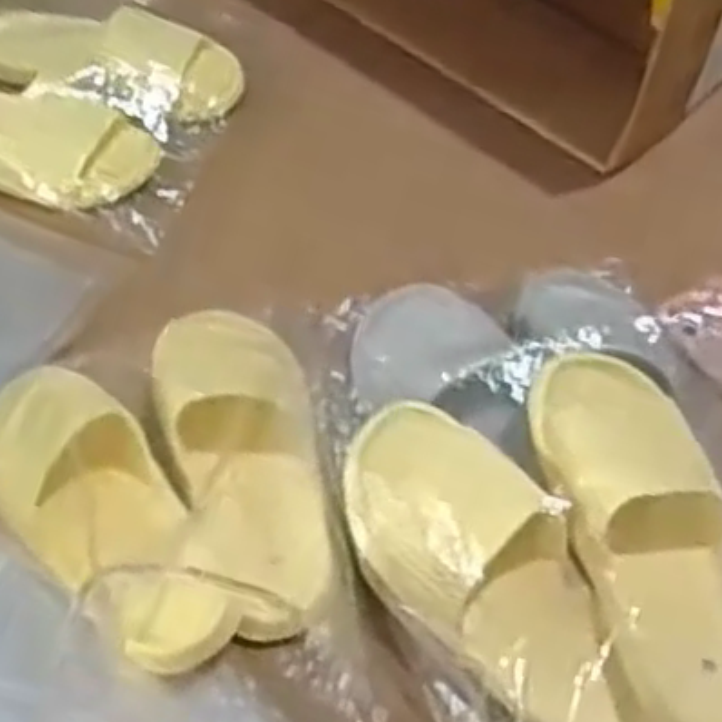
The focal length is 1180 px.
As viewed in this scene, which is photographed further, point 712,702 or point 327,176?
point 327,176

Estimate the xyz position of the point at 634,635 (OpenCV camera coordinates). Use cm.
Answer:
(16.1, 16.2, 70.6)

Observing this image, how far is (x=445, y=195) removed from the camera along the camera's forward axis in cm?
116.5

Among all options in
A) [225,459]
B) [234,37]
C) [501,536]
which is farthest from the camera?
[234,37]

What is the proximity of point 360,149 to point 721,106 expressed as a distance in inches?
13.31

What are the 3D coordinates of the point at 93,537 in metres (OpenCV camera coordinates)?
(-0.167, 0.110, 0.738)

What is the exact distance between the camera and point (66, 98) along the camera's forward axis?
91.3 cm

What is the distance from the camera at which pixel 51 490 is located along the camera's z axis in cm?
73.5

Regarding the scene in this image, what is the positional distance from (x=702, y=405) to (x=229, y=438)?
0.313m

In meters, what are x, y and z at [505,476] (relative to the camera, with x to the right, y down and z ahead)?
(0.086, 0.068, 0.707)

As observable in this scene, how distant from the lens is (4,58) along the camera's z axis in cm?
96.9

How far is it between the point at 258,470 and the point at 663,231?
1.691ft

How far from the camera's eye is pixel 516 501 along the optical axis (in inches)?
27.40

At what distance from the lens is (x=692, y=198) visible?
1083mm

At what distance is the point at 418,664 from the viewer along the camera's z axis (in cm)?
71.2

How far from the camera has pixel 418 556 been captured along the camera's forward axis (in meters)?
0.709

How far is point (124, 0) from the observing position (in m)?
1.006

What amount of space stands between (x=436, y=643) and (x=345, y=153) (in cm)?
57.9

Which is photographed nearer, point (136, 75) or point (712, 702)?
point (712, 702)

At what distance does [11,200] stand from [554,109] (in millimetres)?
476

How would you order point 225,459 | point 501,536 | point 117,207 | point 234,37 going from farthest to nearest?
point 234,37 → point 117,207 → point 225,459 → point 501,536

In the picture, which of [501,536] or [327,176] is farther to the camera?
[327,176]

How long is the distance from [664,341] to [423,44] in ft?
1.453
